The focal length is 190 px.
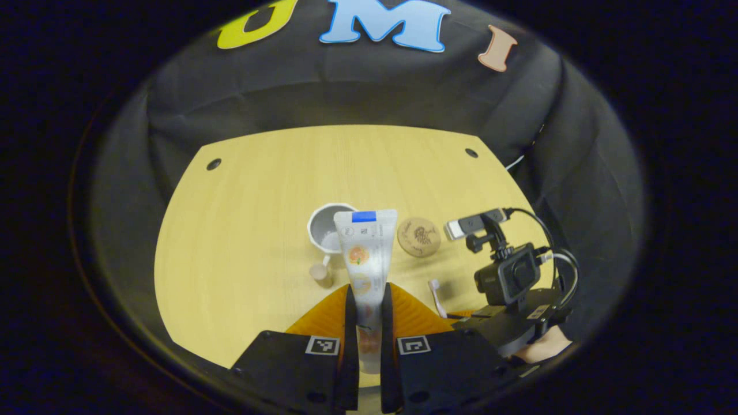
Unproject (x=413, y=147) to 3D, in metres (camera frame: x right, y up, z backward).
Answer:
(0.146, 0.231, -0.563)

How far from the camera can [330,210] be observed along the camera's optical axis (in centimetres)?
27.9

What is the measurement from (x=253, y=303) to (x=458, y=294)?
0.404 meters

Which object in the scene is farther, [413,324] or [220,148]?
[220,148]

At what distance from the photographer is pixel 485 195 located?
1.579ft

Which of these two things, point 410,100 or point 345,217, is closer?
point 345,217

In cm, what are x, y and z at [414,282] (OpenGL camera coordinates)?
(8.7, -15.8, -31.8)

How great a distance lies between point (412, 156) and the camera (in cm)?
53.4

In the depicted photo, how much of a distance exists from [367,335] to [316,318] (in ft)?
0.157

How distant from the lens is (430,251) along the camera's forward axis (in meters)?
0.357

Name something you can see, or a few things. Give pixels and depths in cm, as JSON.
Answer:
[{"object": "toothpaste", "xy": [365, 254], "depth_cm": 11.0}, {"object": "coaster", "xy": [419, 236], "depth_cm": 37.5}, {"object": "small cup", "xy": [326, 228], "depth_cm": 30.4}, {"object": "table", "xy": [248, 190], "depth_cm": 39.9}, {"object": "bench", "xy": [242, 230], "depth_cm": 33.6}]

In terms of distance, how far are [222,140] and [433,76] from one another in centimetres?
85.0

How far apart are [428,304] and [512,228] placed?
1.363ft

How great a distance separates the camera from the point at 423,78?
43.9 cm

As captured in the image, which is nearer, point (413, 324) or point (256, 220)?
point (413, 324)

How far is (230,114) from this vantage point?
43.5 cm

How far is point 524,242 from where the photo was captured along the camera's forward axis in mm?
429

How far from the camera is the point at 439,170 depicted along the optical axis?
1.684 feet
